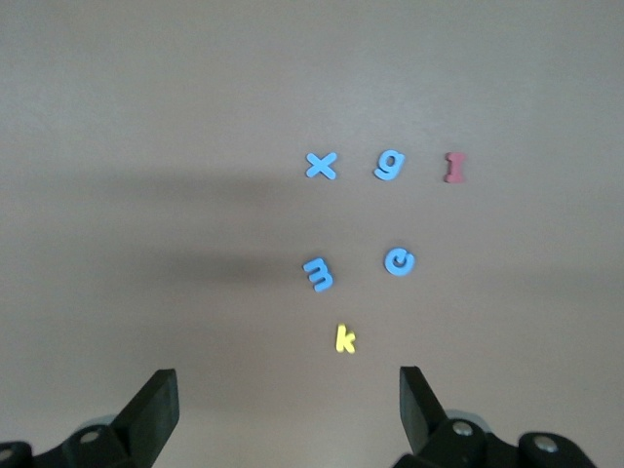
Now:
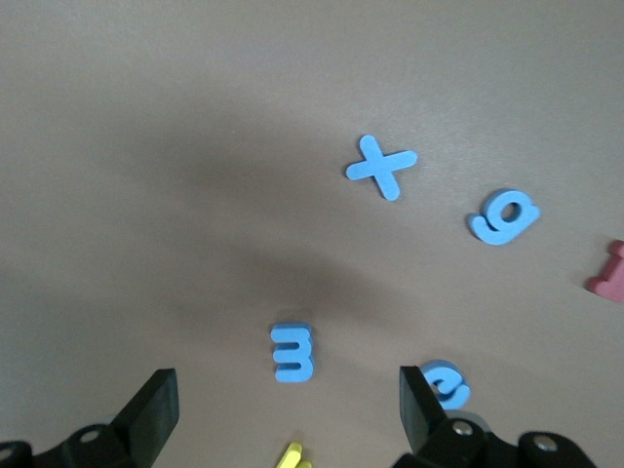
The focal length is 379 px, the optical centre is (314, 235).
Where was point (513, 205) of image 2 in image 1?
[391, 157]
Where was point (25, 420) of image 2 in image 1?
[198, 368]
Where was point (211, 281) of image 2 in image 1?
[264, 254]
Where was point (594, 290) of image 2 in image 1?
[447, 181]
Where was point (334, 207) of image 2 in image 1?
[308, 193]
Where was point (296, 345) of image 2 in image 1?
[318, 268]
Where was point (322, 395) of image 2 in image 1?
[342, 290]
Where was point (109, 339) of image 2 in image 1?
[225, 306]
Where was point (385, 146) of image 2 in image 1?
[319, 155]
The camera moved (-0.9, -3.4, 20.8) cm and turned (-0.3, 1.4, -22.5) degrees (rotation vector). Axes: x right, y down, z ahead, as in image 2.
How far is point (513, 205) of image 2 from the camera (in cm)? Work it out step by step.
Match in image 1: (391, 157)
Lens distortion: small
Corrected for the turn = (391, 157) rotated by (0.3, -1.4, 22.5) degrees = (406, 189)
Disparity in x = 406 − 513 = -107 px
Pixels from centre = 406 − 314 = 92 px
Depth = (focal length × move right − pixels from centre × move ahead) / disparity = (379 × (-0.9) − 92 × 20.8) / (-107) = (-341.1 − 1913.6) / (-107) = -2254.7 / (-107) = 21.1 cm
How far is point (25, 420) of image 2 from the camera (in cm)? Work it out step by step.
Match in image 1: (198, 368)
Lens distortion: small
Corrected for the turn = (198, 368) rotated by (0.3, -1.4, 22.5) degrees = (146, 310)
Disparity in x = 146 − 25 = 121 px
Pixels from centre = 146 − 314 = -168 px
Depth = (focal length × move right − pixels from centre × move ahead) / disparity = (379 × (-0.9) − (-168) × 20.8) / 121 = (-341.1 − (-3494.4)) / 121 = 3153.3 / 121 = 26.1 cm
